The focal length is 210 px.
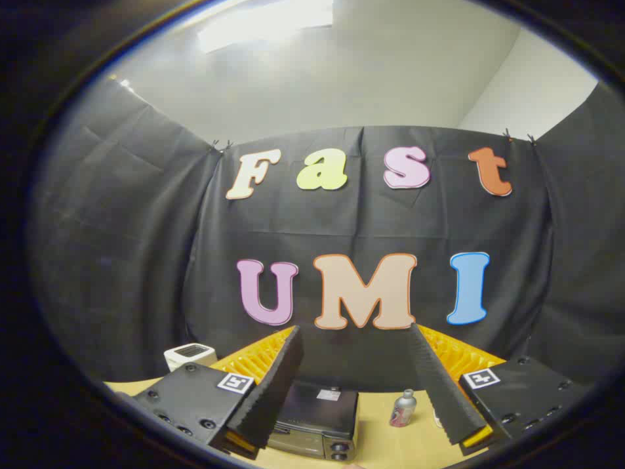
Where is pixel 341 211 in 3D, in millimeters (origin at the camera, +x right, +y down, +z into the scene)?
(107, -100, 803)

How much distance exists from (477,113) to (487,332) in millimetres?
1884

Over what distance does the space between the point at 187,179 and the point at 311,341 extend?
3.692 feet

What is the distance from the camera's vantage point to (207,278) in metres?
0.961

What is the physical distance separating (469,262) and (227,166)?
131.8cm

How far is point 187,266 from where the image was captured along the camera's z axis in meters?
0.989

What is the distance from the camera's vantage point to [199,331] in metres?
0.914

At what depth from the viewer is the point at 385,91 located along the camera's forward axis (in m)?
1.422

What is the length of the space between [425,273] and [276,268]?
554 millimetres

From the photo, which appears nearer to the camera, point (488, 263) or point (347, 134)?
point (488, 263)

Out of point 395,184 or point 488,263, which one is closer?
point 488,263

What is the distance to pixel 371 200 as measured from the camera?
2.545 feet

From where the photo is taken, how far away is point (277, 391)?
75 mm

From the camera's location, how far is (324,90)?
153.1 cm

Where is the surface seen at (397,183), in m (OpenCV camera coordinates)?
(0.319, -0.229, 0.764)

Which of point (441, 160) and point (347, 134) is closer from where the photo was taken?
point (441, 160)

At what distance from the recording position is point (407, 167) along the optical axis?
0.768 meters
